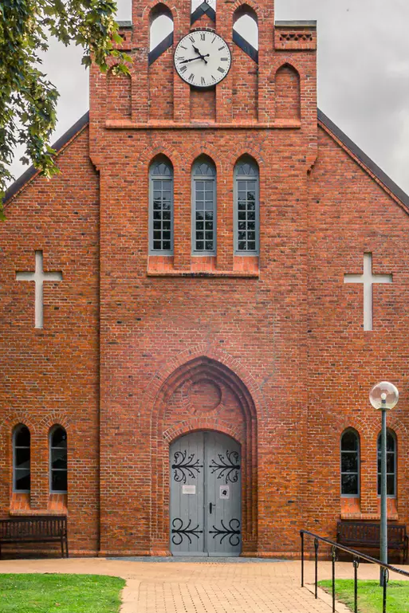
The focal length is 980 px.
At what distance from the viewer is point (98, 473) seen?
67.3ft

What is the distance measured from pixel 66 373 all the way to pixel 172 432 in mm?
2578

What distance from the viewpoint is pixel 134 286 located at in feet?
68.2

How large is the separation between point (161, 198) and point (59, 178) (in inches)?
88.5

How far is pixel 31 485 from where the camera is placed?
20.6m

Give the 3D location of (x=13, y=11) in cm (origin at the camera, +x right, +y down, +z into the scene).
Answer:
(-192, -298, 994)

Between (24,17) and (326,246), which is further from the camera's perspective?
(326,246)

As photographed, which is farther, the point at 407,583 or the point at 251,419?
the point at 251,419

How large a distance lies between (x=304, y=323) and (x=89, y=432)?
510cm

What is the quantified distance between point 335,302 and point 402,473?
3.91 metres

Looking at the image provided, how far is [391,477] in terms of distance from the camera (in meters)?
20.9

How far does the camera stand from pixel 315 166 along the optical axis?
843 inches

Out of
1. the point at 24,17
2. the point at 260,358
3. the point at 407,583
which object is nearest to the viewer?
the point at 24,17

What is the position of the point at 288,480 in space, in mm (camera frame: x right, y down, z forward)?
(1740, 3614, 20371)

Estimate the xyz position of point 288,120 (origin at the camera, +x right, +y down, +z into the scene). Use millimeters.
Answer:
(1813, -4023, 21321)

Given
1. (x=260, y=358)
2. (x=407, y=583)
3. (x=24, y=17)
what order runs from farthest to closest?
(x=260, y=358) → (x=407, y=583) → (x=24, y=17)

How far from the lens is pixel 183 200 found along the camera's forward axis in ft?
69.6

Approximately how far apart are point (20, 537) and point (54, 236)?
638 cm

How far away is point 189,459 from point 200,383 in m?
1.65

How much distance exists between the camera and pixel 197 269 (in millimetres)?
20964

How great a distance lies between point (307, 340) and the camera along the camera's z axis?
20923mm

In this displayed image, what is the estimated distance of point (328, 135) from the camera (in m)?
21.5
